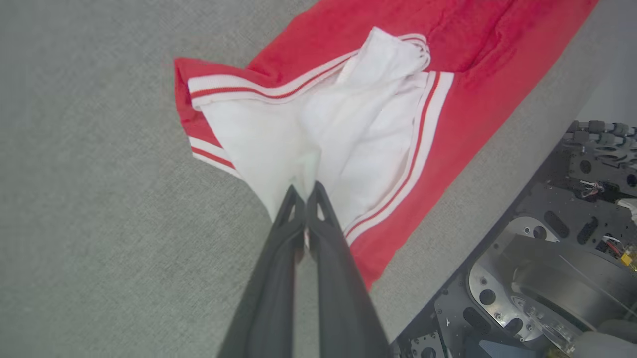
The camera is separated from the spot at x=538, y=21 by 197 mm.
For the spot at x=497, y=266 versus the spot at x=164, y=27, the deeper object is the spot at x=497, y=266.
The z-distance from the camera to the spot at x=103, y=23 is 197 mm.
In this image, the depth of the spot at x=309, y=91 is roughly 183 mm.
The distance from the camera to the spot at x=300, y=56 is 187 mm.
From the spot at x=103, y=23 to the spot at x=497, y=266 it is 643 mm.
